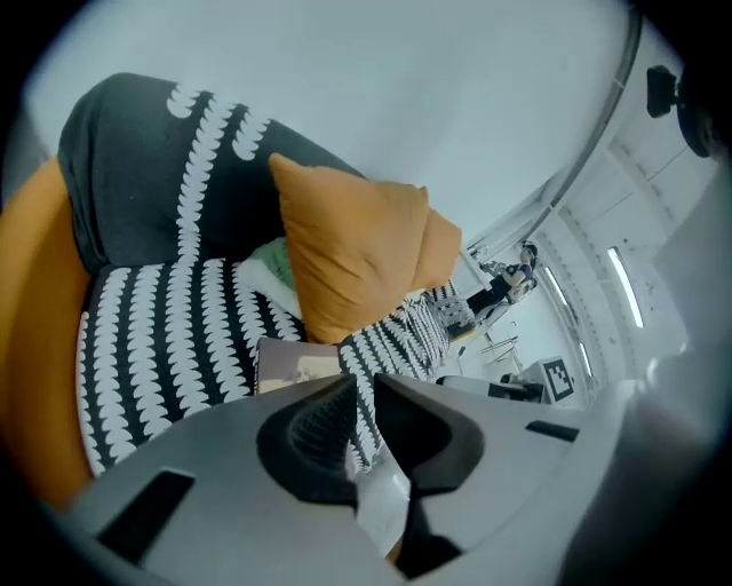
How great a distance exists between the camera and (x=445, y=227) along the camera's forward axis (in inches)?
31.10

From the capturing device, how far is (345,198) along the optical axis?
27.8cm

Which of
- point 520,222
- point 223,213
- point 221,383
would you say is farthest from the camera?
point 520,222

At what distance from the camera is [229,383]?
0.216 m

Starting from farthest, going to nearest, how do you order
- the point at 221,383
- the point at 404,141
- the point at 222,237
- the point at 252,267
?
1. the point at 404,141
2. the point at 252,267
3. the point at 222,237
4. the point at 221,383

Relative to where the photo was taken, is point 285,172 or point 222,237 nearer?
point 285,172

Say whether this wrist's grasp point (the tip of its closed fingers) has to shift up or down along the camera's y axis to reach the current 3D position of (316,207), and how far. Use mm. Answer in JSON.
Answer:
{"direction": "up", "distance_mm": 179}

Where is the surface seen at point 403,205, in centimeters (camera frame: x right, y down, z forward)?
(10.0, -21.6, 41.3)

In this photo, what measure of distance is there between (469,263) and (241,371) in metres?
1.733

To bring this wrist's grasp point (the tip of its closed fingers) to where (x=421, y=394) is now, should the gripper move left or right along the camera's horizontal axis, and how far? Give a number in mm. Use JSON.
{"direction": "right", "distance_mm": 20}

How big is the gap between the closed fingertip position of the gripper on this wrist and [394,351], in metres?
0.494

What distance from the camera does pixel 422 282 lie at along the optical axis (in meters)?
0.801

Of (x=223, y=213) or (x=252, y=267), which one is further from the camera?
(x=252, y=267)

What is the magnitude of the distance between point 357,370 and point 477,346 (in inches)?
164.23

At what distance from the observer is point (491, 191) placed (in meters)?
0.874

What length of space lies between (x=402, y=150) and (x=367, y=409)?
0.716m

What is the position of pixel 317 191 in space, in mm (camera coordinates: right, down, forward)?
(-71, -150, 240)

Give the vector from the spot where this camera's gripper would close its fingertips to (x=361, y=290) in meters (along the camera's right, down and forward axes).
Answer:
(-0.012, -0.052, 0.227)

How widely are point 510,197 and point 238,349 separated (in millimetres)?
1874

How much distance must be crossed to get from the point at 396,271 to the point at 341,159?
0.327 meters

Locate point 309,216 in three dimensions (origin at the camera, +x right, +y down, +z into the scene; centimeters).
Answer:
(-8.3, -11.2, 24.8)

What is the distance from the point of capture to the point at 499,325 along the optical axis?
183.58 inches

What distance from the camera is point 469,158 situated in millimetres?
553

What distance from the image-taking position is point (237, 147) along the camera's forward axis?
204 millimetres

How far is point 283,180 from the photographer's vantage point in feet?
0.702

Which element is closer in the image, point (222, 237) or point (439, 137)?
point (222, 237)

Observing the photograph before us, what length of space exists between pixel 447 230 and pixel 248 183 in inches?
33.63
